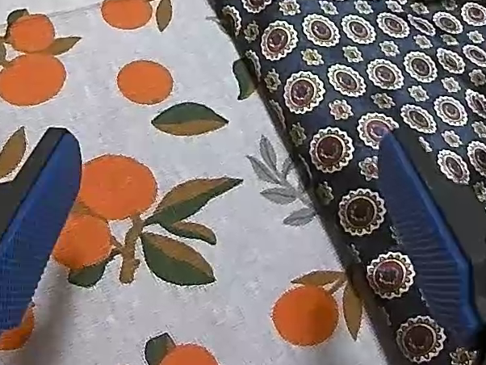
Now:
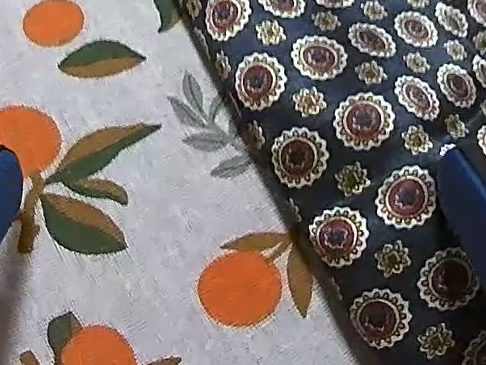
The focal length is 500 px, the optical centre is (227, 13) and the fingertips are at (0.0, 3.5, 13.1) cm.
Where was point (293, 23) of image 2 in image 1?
[357, 102]
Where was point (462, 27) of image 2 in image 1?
[485, 110]
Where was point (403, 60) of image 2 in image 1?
[442, 137]
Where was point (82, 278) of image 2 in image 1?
[177, 305]
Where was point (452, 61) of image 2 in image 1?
[478, 139]
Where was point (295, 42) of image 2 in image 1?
[360, 118]
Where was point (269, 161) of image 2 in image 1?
[334, 214]
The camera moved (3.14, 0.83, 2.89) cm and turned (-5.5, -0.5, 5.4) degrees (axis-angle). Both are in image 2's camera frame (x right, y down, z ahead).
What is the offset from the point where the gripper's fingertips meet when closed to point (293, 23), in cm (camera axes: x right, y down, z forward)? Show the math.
In image 1: (357, 102)
Lens distortion: small
With the camera's turn undone = (357, 102) rotated by (5.5, 0.5, -5.4) degrees = (366, 41)
Disparity in x = 366 - 293 = 73 px
Pixels from centre = 366 - 227 = 139 px
Depth = (focal length · move right - pixels from centre · move ahead) / disparity = (500 · 3.14 - 139 · 2.89) / 73 = (1570 - 401.71) / 73 = 1168.29 / 73 = 16.0 cm
Right of the camera = (x - centre x) · depth / focal length = (293 - 227) · 16.0 / 500 = 2.1 cm
Down from the camera = (y - centre y) · depth / focal length = (23 - 13) · 16.0 / 500 = 0.3 cm
From the fingertips = (right, down, depth) - fingertips = (2.1, 0.3, 16.0) - (0.0, 3.5, 13.1) = (2.1, -3.2, 2.9) cm
Would the fingertips close on that exact spot? no
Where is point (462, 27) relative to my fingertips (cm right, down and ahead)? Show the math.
In image 1: (485, 110)
Lens distortion: too large to triangulate
Depth ≈ 16.2 cm
Right of the camera ≈ 8.2 cm
Down from the camera ≈ 0.5 cm
From the fingertips = (right, down, depth) - fingertips = (8.2, 0.5, 16.2) - (0.0, 3.5, 13.1) = (8.2, -3.0, 3.1) cm
Would the fingertips close on that exact spot? no
